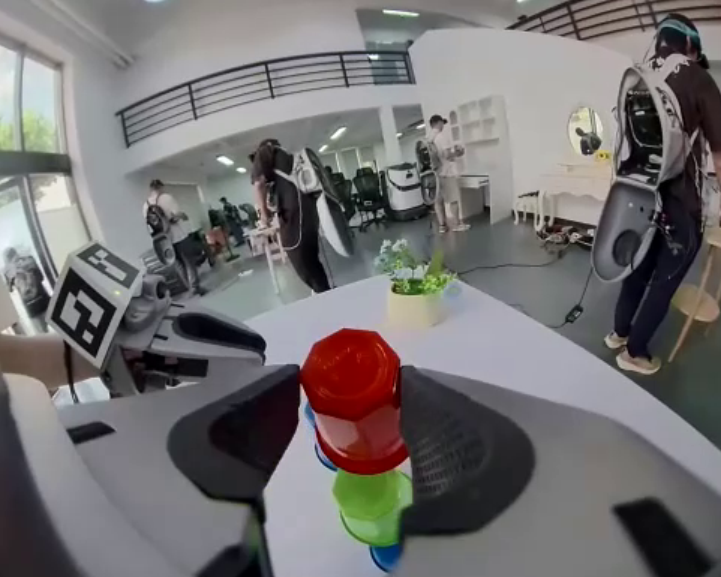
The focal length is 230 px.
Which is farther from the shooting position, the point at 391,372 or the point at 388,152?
the point at 388,152

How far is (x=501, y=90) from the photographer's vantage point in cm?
217.6

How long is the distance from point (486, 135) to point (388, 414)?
13.091 ft

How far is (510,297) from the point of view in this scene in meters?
1.662

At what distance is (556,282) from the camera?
5.291ft

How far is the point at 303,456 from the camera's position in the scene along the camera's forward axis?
0.964ft

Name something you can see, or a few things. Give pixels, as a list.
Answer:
- green cup (373, 505)

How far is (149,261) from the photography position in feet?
9.849

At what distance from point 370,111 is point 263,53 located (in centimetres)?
238.8

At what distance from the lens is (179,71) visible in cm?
225.7

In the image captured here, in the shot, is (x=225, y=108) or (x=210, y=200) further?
(x=210, y=200)

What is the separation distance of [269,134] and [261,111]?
50.6 centimetres

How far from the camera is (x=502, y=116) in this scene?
93.44 inches

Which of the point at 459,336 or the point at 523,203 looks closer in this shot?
the point at 459,336

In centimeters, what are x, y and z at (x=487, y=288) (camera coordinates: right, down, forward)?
(109.6, 2.2, 183.8)

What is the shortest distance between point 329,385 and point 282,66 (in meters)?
5.084

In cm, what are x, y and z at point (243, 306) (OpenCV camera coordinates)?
(-144.8, 25.3, 265.7)

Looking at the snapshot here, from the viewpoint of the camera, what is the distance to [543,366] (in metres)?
0.329
